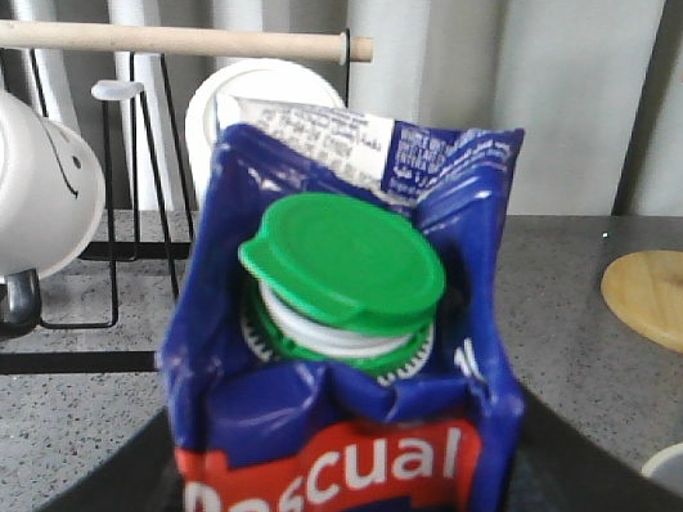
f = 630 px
Distance of the milk @ (340, 377) relative to the spot at (639, 364) in cm? No need to be exact. Answer in a sentence. distance from the spot at (639, 364) to the milk @ (340, 377) is roughly 36 cm
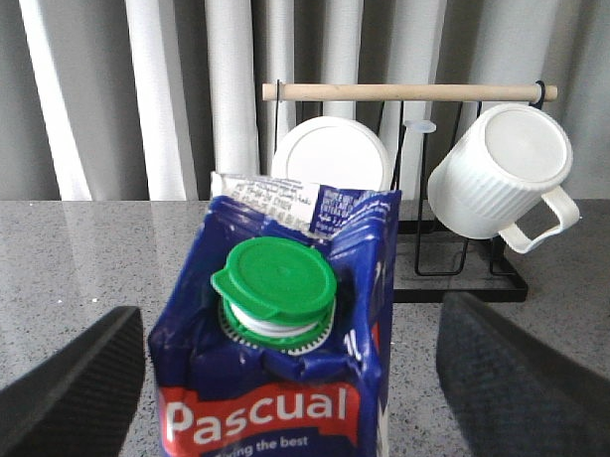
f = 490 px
Distance of the spot at (550, 419) relative to the spot at (319, 127) in cm? No need to be exact. Answer in a sentence. distance from the spot at (319, 127) to the spot at (550, 419) is roughly 29 cm
